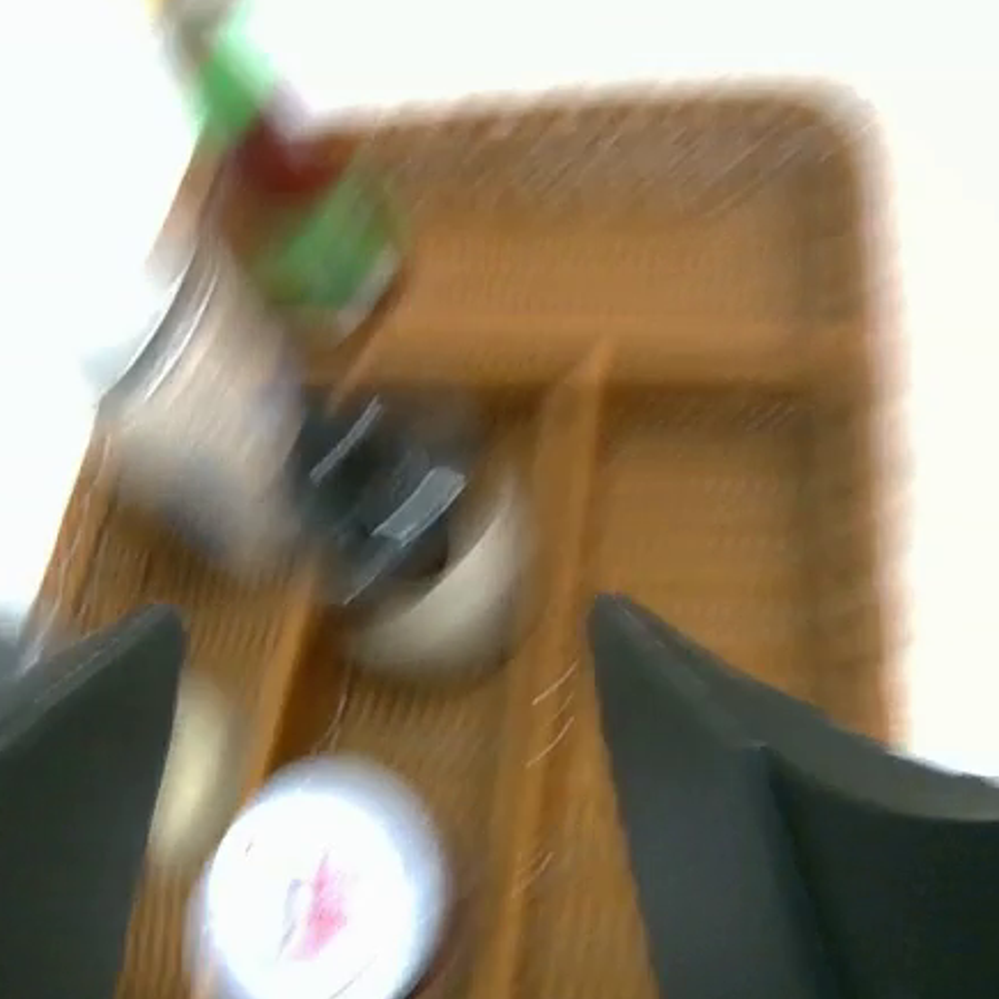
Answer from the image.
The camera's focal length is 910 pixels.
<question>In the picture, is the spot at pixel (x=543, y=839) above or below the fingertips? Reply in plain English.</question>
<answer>In the picture, the spot at pixel (x=543, y=839) is below the fingertips.</answer>
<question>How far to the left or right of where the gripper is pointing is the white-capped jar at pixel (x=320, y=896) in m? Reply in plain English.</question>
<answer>0.018 m to the left to line up with the white-capped jar at pixel (x=320, y=896).</answer>
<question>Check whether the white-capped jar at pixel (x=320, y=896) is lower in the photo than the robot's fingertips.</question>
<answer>Yes.</answer>
